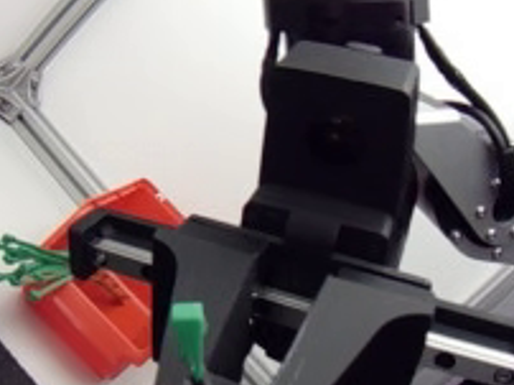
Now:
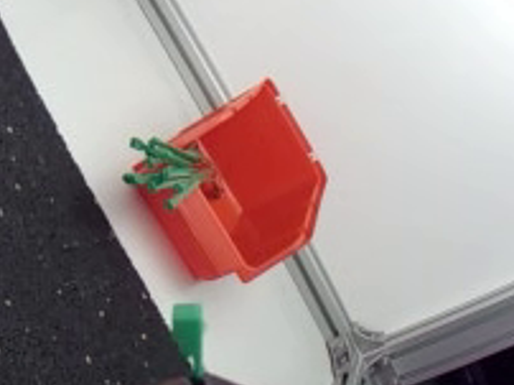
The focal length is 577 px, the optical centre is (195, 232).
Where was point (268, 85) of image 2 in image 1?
[144, 184]
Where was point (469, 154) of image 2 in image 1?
hidden
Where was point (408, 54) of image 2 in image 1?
hidden
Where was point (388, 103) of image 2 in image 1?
hidden
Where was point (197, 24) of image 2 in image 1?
[81, 149]
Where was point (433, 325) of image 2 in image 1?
hidden
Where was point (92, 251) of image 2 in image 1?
out of view
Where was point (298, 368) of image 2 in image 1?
out of view
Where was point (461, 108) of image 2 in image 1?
hidden
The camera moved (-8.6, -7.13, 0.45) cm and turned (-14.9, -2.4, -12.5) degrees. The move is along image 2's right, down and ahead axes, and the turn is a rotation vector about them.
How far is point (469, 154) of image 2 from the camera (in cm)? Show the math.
In image 1: hidden, so can't triangulate
Depth by eye ≈ 71.8 cm
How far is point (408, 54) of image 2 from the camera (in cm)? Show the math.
In image 1: hidden, so can't triangulate
Depth by eye ≈ 70.8 cm
